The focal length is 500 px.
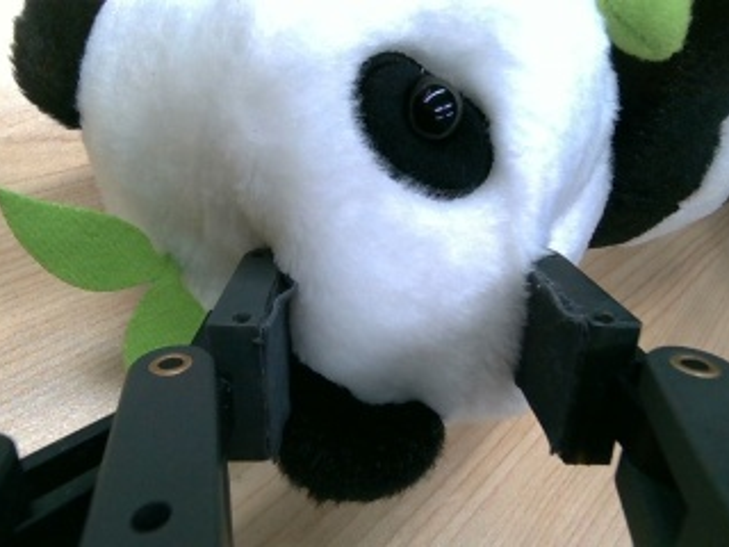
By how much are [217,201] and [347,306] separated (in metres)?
0.04

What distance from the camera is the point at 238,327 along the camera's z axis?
0.230 feet

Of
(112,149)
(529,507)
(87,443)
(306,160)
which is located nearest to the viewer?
(87,443)

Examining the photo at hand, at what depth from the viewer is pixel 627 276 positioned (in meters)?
0.21

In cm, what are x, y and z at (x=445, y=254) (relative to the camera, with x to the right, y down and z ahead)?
(1.6, -0.4, 9.6)

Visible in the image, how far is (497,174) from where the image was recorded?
0.10m

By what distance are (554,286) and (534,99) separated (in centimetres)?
3.7

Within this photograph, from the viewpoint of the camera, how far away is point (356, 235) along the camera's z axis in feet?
0.31

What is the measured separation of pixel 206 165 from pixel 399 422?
0.07m

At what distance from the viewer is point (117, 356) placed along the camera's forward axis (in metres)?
0.13

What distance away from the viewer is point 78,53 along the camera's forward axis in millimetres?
108

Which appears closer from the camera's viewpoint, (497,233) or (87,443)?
(87,443)

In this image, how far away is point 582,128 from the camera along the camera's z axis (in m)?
0.10

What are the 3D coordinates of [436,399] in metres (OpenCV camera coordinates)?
(0.015, 0.027, 0.107)

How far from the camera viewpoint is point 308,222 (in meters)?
0.09

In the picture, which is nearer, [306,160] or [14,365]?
[306,160]

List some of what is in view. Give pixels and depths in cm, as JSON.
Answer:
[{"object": "green felt leaf", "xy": [83, 245], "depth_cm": 12.1}]

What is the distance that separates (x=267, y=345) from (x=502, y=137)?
59mm
